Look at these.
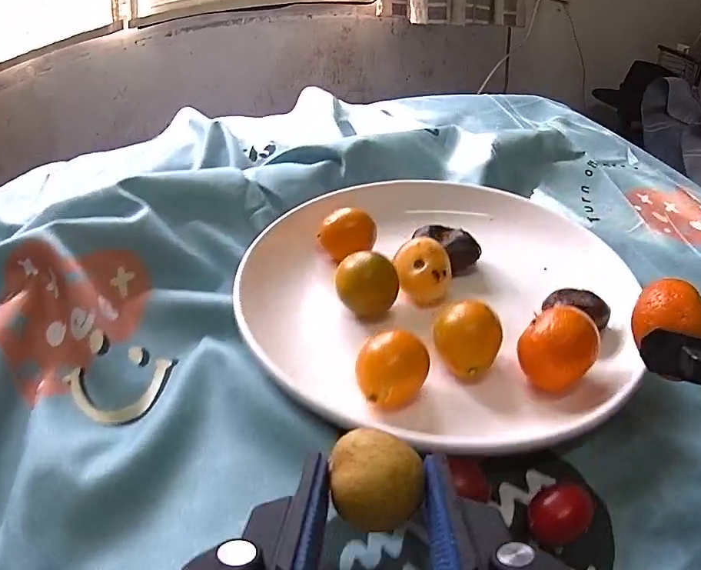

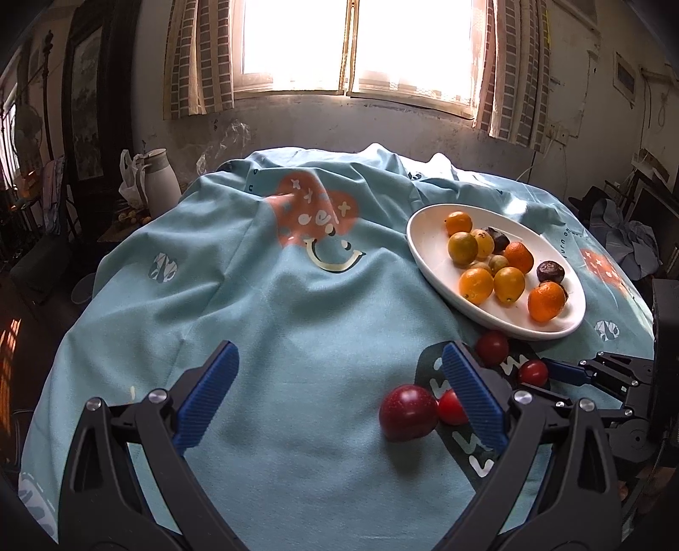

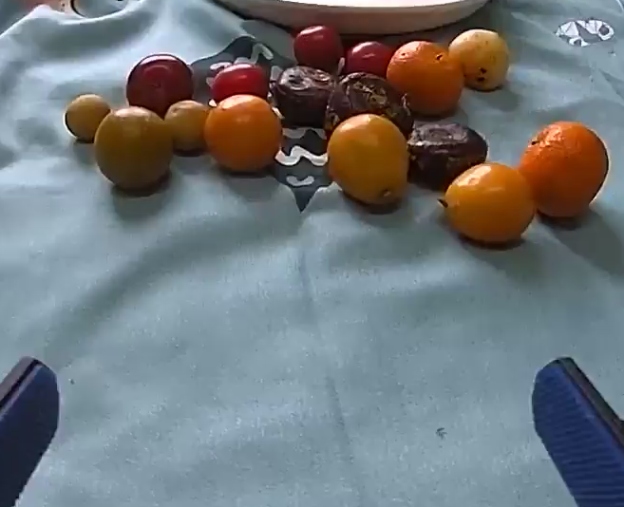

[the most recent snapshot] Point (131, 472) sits 17.1cm from the camera.
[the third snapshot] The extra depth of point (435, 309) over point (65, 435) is 4.5cm.
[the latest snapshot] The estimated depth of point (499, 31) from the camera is 40.0cm.
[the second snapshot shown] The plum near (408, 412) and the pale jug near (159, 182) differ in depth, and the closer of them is the plum.
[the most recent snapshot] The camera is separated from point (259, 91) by 31.2cm.
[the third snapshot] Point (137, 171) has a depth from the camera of 26.3cm.
